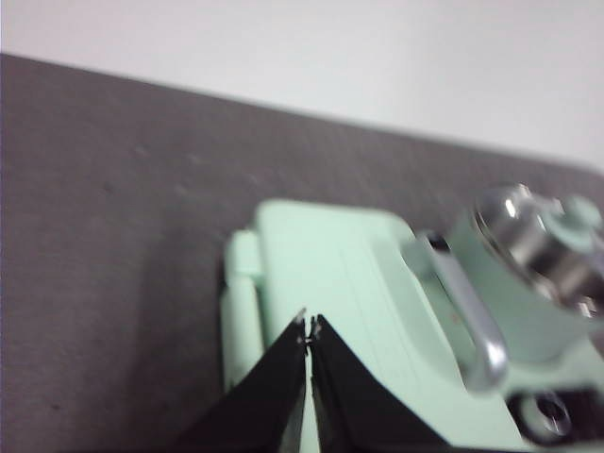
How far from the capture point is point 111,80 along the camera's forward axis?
24.81 inches

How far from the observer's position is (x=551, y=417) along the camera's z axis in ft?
1.081

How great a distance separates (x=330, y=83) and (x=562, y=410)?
23.14 inches

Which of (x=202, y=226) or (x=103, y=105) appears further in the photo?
(x=103, y=105)

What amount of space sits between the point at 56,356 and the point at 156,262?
0.118 meters

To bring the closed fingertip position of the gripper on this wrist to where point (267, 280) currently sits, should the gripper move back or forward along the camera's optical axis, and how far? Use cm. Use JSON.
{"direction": "forward", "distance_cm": 20.9}

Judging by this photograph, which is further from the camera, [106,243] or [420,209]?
[420,209]

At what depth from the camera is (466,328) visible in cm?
31.5

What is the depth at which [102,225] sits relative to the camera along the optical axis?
0.426 metres

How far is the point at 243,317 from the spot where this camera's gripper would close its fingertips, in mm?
198

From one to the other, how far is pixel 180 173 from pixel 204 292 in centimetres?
18.2

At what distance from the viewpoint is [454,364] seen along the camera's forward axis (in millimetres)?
319

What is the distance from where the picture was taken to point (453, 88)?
80.5cm

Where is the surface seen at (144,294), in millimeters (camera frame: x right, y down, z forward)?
(-147, 61, 385)

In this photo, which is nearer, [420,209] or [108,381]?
[108,381]

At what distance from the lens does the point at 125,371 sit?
0.331 metres

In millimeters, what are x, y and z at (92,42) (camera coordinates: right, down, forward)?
(-311, -265, 619)

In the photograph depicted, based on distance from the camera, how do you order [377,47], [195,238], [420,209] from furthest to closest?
[377,47], [420,209], [195,238]

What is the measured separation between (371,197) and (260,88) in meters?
0.276

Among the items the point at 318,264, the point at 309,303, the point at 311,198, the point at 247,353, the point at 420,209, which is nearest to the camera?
the point at 247,353

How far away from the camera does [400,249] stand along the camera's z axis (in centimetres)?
40.3

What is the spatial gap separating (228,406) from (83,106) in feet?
1.934

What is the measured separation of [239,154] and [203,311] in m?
0.272

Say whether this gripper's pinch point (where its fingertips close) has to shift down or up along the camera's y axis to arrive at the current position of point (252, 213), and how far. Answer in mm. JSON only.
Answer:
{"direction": "up", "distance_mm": 45}

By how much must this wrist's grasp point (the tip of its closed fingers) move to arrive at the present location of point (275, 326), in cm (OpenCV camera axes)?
(-2.5, 4.0, 17.8)

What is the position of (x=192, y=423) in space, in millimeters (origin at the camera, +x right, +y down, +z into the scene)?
(-87, 146, 319)

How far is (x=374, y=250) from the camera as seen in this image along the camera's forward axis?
38.9 cm
